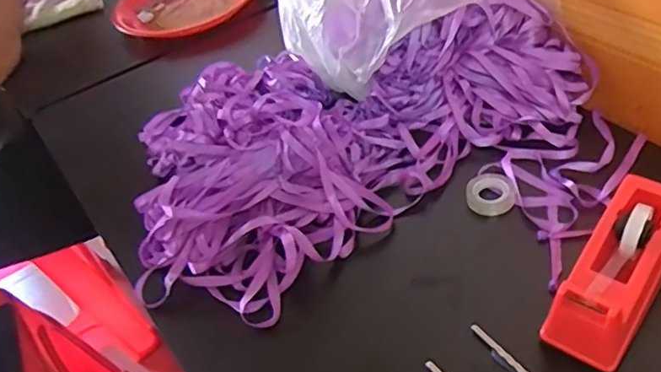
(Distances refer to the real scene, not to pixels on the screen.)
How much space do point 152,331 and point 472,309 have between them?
125.9 cm

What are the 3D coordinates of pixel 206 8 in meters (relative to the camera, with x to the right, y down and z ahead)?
(-0.198, -0.293, 1.028)

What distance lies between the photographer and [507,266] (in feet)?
1.654

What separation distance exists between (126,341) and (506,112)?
1.217 meters

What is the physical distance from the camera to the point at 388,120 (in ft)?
2.180

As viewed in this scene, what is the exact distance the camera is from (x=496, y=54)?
0.652 m

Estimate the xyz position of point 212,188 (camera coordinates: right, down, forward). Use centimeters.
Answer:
(-11.6, 0.4, 60.9)

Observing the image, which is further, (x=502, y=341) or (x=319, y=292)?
(x=319, y=292)

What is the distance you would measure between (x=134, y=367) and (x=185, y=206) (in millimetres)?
1049

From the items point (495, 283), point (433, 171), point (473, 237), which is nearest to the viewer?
point (495, 283)

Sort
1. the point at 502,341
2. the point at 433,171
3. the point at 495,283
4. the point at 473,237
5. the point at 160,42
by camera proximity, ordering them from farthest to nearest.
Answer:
1. the point at 160,42
2. the point at 433,171
3. the point at 473,237
4. the point at 495,283
5. the point at 502,341

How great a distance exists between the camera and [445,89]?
66.7 centimetres

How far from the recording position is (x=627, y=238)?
1.352 ft

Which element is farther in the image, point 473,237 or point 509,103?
point 509,103

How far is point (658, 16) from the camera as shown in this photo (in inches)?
21.39

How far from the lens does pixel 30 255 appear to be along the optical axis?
1.230 m

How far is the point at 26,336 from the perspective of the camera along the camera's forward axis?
0.974 meters

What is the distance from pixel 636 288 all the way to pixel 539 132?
249 millimetres

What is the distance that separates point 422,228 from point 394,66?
0.218m

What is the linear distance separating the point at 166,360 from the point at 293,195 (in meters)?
1.065

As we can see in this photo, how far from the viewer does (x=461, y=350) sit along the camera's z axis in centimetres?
44.7

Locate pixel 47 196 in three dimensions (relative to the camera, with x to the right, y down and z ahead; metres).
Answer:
(-0.519, 0.023, 1.174)

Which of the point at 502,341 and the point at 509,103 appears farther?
the point at 509,103
